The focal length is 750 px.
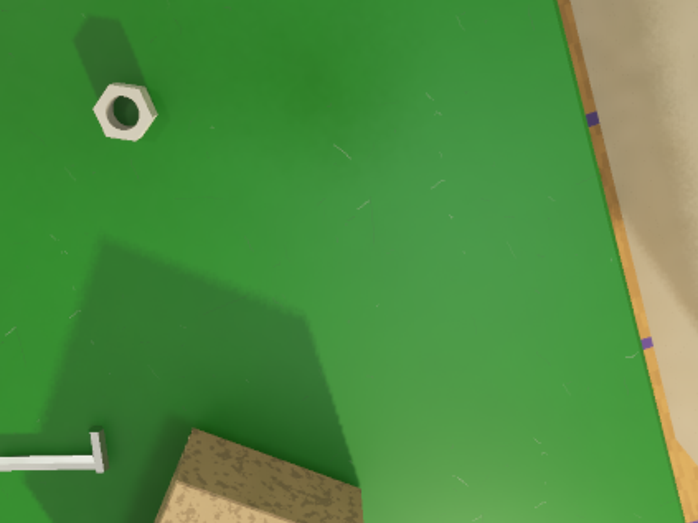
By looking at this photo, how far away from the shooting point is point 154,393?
32.6 cm

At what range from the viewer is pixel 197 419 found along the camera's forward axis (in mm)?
330

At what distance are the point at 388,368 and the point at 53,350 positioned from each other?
0.146 meters

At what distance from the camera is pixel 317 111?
0.951ft

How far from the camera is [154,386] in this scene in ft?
1.065

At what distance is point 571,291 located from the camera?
316mm

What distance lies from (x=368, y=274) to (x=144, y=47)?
0.409 ft

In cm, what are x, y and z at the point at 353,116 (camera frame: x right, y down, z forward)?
(0.2, -5.6, 29.1)

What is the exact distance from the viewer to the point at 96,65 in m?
0.282

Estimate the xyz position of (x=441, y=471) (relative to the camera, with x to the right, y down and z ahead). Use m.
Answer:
(0.042, 0.096, 0.342)

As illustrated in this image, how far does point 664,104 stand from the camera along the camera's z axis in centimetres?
88.5

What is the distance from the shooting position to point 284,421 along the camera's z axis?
332mm

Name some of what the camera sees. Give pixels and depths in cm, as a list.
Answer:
- hex key (61, 461): 32.9 cm
- nut (113, 122): 28.2 cm
